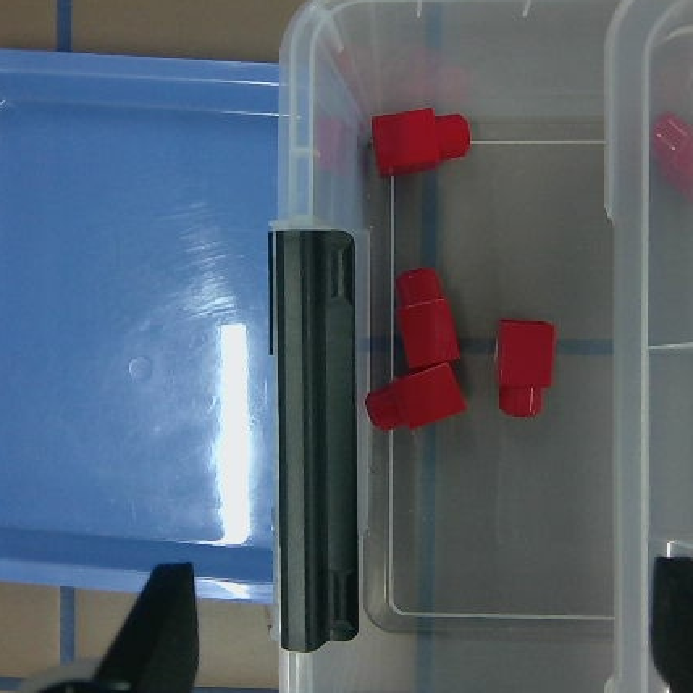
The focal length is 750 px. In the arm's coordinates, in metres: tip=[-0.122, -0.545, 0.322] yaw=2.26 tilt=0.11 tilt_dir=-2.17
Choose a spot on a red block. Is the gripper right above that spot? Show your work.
Red block: at (524, 341)
Spot straight below the gripper: (402, 403)
Gap right in the picture: about 0.073 m
Gap up in the picture: about 0.035 m
Picture right, in the arm's axes = (cos(yaw), sin(yaw)) = (cos(2.26), sin(2.26)) = (-0.636, 0.772)
Picture up, in the arm's axes = (-sin(yaw), cos(yaw)) = (-0.772, -0.636)
Move = gap right * picture right + gap up * picture up = 0.073 * (-0.636, 0.772) + 0.035 * (-0.772, -0.636) = (-0.073, 0.034) m
Goal = tip + move = (-0.122, -0.545) + (-0.073, 0.034) = (-0.195, -0.511) m
Length of the move = sqrt((-0.073)^2 + 0.034^2) = 0.081 m
Lined up (within 0.02 m)? 0.081 >= 0.02, so no
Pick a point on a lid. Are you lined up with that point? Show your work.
Lid: at (96, 438)
Spot straight below the gripper: (402, 403)
Gap right in the picture: about -0.202 m
Gap up in the picture: about -0.024 m
Picture right, in the arm's axes = (cos(yaw), sin(yaw)) = (cos(2.26), sin(2.26)) = (-0.636, 0.772)
Picture up, in the arm's axes = (-sin(yaw), cos(yaw)) = (-0.772, -0.636)
Move = gap right * picture right + gap up * picture up = -0.202 * (-0.636, 0.772) + (-0.024) * (-0.772, -0.636) = (0.147, -0.141) m
Goal = tip + move = (-0.122, -0.545) + (0.147, -0.141) = (0.025, -0.686) m
Length of the move = sqrt(0.147^2 + (-0.141)^2) = 0.204 m
Lined up (within 0.02 m)? 0.204 >= 0.02, so no
